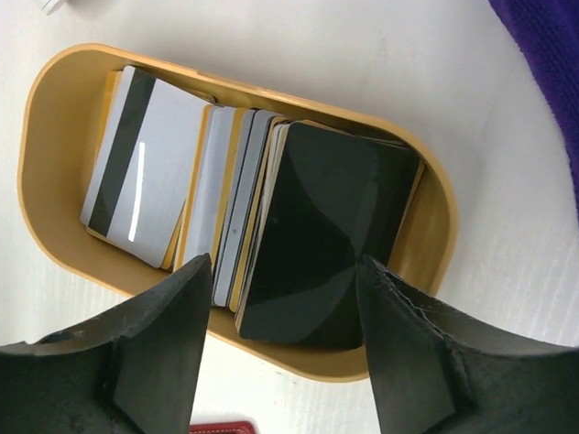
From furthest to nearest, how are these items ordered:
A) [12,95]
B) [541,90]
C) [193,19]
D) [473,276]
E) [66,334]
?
[12,95]
[193,19]
[473,276]
[541,90]
[66,334]

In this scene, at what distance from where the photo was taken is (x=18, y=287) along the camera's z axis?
0.256 metres

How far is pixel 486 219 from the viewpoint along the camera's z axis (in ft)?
0.550

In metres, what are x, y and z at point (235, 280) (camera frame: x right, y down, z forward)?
(-0.023, 0.027, 0.169)

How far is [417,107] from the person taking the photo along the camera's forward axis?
0.554ft

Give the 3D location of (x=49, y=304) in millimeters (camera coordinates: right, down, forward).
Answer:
(-153, 56, 250)

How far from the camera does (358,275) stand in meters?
0.141

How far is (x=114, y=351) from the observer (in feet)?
0.214

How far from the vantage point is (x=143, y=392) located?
0.255 feet

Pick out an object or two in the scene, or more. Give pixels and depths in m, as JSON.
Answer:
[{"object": "credit cards", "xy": [248, 207], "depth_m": 0.162}, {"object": "black card", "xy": [326, 233], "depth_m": 0.151}, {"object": "tan oval tray", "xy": [57, 162], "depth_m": 0.191}]

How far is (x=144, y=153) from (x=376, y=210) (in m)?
0.108

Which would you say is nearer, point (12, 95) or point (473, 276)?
point (473, 276)

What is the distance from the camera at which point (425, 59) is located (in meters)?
0.165

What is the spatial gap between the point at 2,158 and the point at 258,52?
0.179m

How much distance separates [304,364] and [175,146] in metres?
0.109

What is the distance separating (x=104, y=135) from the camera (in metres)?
0.185

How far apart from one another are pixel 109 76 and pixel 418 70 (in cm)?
14.2
